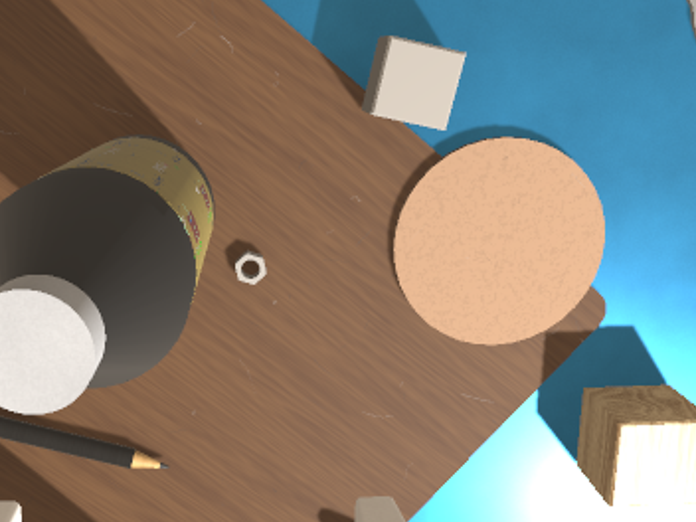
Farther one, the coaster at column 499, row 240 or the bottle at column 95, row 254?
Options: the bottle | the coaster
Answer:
the coaster
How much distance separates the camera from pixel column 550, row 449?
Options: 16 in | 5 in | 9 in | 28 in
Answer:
16 in
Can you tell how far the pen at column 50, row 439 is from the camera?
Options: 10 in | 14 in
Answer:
14 in
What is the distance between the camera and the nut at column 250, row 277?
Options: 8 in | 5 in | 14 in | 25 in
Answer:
14 in
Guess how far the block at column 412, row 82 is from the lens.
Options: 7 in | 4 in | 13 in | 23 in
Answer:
13 in
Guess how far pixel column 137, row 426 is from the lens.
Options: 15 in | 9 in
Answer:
15 in
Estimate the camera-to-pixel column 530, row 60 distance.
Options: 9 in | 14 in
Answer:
14 in
